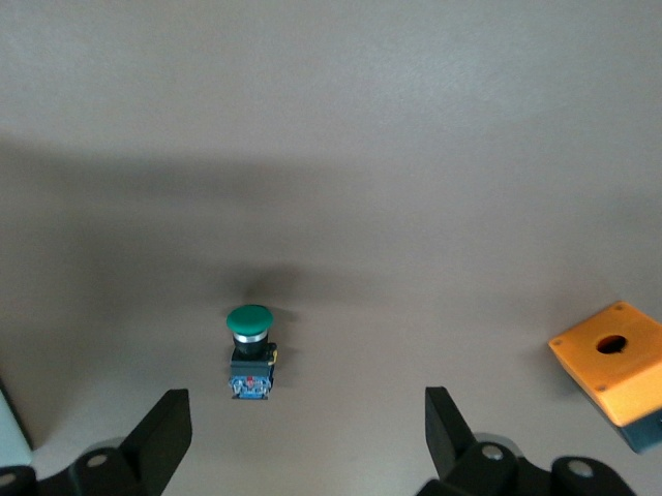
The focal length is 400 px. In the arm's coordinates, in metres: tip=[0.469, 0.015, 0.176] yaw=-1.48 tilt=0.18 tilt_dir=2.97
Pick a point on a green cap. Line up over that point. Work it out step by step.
Green cap: pixel (249, 319)
Spot straight below the gripper: (327, 259)
Error right in the image ≈ -0.063 m
Error up in the image ≈ -0.044 m
Image right, in the arm's axes = (cos(yaw), sin(yaw)) = (cos(-1.48), sin(-1.48)) = (0.091, -0.996)
Image up, in the arm's axes = (-sin(yaw), cos(yaw)) = (0.996, 0.091)
Move = error right × image right + error up × image up = -0.063 × (0.091, -0.996) + (-0.044) × (0.996, 0.091) = (-0.050, 0.059) m
New position = tip + move = (0.469, 0.015) + (-0.050, 0.059) = (0.419, 0.074) m
Length of the move = √((-0.050)² + 0.059²) = 0.077 m
Already lined up (within 0.02 m)? 0.077 ≥ 0.02, so no
